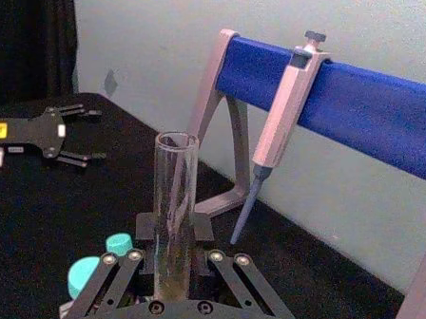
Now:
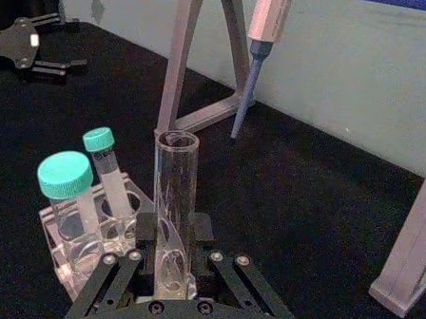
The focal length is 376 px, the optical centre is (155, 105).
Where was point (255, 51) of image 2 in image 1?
[257, 173]
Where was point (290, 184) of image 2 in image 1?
[281, 289]
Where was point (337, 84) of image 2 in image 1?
[327, 194]
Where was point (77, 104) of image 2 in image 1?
[87, 183]
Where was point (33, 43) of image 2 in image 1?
[60, 133]
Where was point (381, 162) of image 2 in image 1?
[365, 274]
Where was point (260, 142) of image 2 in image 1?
[254, 241]
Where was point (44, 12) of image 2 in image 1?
[59, 79]
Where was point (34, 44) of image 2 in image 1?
[61, 134]
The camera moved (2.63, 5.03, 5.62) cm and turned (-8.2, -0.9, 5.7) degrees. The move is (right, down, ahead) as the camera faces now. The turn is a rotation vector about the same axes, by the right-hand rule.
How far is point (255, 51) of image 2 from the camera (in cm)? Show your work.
Match in image 1: (257, 173)
Lens distortion: small
Corrected for the turn = (257, 173) rotated by (8.2, 0.9, -5.7) degrees = (265, 108)
Disparity in y = 108 - 51 = 57 px
Pixels from centre = 108 - 105 = 3 px
Depth = (focal length * move down - pixels from centre * move ahead) / disparity = (376 * 5.03 - 3 * 5.62) / 57 = (1891.28 - 16.86) / 57 = 1874.42 / 57 = 32.9 cm
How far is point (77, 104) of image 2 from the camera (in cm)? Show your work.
Match in image 1: (87, 183)
Lens distortion: small
Corrected for the turn = (87, 183) rotated by (8.2, 0.9, -5.7) degrees = (100, 134)
Disparity in y = 134 - 104 = 30 px
Pixels from centre = 134 - 105 = 29 px
Depth = (focal length * move down - pixels from centre * move ahead) / disparity = (376 * 5.03 - 29 * 5.62) / 30 = (1891.28 - 162.98) / 30 = 1728.3 / 30 = 57.6 cm
